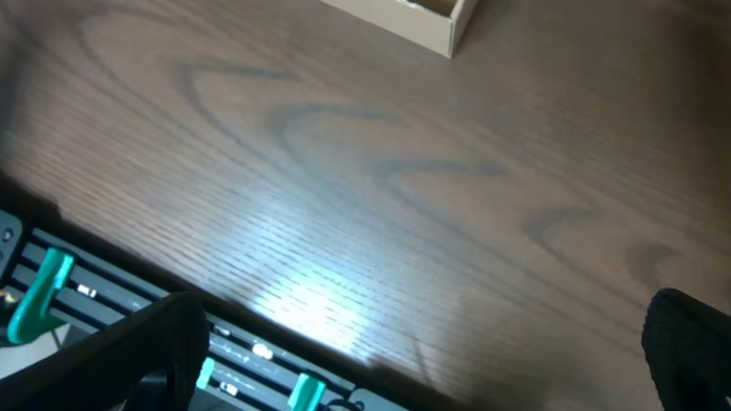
jaw alignment to the box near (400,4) ... 16 mm to the left, then 36 mm up.
the box approach-axis distance ahead of gripper ... 247 mm.
